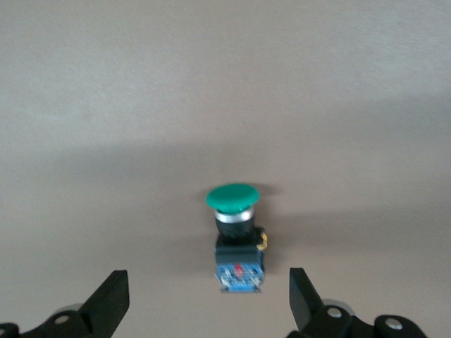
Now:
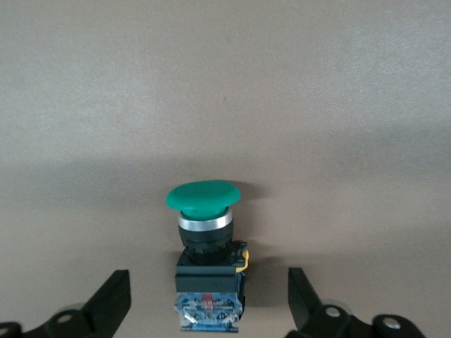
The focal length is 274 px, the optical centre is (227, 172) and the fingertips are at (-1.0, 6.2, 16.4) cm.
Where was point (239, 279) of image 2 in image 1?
[260, 254]
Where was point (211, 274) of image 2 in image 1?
[240, 251]
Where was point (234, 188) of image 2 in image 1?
[254, 190]
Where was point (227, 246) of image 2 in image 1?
[251, 232]
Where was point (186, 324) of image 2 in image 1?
[223, 288]
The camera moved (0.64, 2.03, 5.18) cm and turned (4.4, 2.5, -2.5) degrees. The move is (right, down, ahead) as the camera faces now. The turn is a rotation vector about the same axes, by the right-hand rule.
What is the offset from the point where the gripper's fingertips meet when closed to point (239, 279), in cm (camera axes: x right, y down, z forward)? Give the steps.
In image 1: (260, 254)
Lens distortion: small
With the camera's turn undone = (260, 254) rotated by (-4.4, -2.5, 2.5) degrees = (244, 278)
Disparity in x = 244 − 239 = 5 px, too small to triangulate
Depth by eye ≈ 15.0 cm
Right of the camera = (x − centre x) × depth ÷ focal length = (239 − 227) × 15.0 ÷ 274 = 0.7 cm
Down from the camera = (y − centre y) × depth ÷ focal length = (279 − 172) × 15.0 ÷ 274 = 5.9 cm
Offset = (right, down, depth) − fingertips = (0.7, 5.9, 15.0) − (-1.0, 6.2, 16.4) = (1.7, -0.3, -1.4) cm
Would the fingertips close on that exact spot? yes
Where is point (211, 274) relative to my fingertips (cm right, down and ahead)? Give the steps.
In image 1: (240, 251)
Lens distortion: small
With the camera's turn undone = (240, 251) rotated by (-4.4, -2.5, 2.5) degrees = (224, 275)
Disparity in x = 224 − 211 = 13 px
Pixels from centre = 224 − 227 = -3 px
Depth = (focal length × move right − pixels from centre × move ahead) ÷ disparity = (274 × 0.64 − (-3) × 5.18) ÷ 13 = (175.36 − (-15.54)) ÷ 13 = 190.9 ÷ 13 = 14.7 cm
Right of the camera = (x − centre x) × depth ÷ focal length = (211 − 227) × 14.7 ÷ 274 = -0.9 cm
Down from the camera = (y − centre y) × depth ÷ focal length = (274 − 172) × 14.7 ÷ 274 = 5.5 cm
Offset = (right, down, depth) − fingertips = (-0.9, 5.5, 14.7) − (-1.0, 6.2, 16.4) = (0.1, -0.7, -1.7) cm
Would the fingertips close on that exact spot? yes
